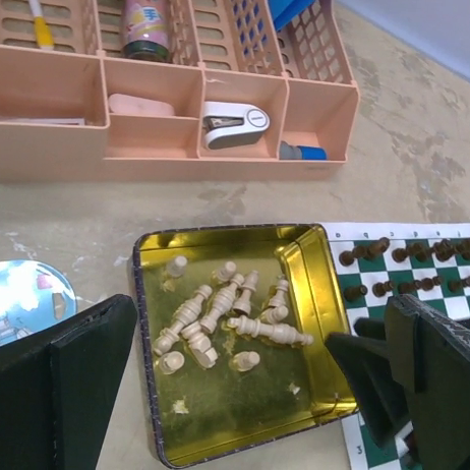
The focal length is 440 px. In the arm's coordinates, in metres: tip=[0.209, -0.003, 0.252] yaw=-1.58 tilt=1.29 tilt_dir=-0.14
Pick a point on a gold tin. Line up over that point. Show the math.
Gold tin: at (261, 404)
Going straight down, the gripper lands at: (150, 374)
Error right in the picture ≈ 0.096 m
Error up in the picture ≈ -0.019 m
Picture right, in the arm's axes = (cos(yaw), sin(yaw)) = (cos(-1.58), sin(-1.58)) = (-0.009, -1.000)
Picture up, in the arm's axes = (-sin(yaw), cos(yaw)) = (1.000, -0.009)
Move = error right × picture right + error up × picture up = 0.096 × (-0.009, -1.000) + (-0.019) × (1.000, -0.009) = (-0.020, -0.096) m
Target = tip + move = (0.209, -0.003) + (-0.020, -0.096) = (0.189, -0.099) m
Length of the move = √((-0.020)² + (-0.096)²) = 0.098 m
Lined up before the move (within 0.02 m)? 0.098 ≥ 0.02, so no
